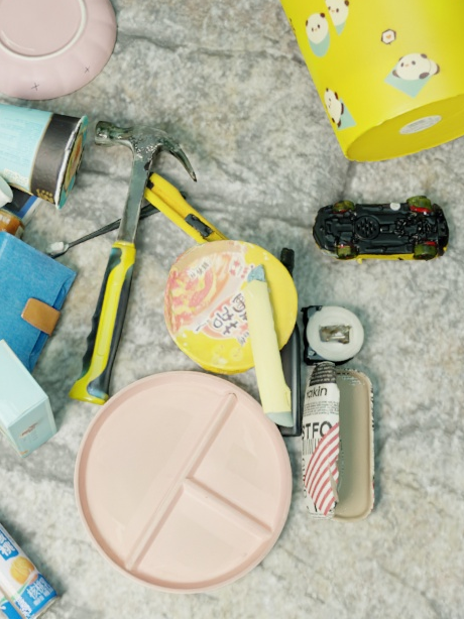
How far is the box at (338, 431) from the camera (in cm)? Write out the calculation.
Endpoints: (333, 363), (333, 518)
Physical span: about 16.3 cm
Span in the image = 518 - 363 = 155 px
Focal length: about 930 px
Depth = focal length * physical span / span in the image = 930 * 16.3 / 155 = 97.8 cm
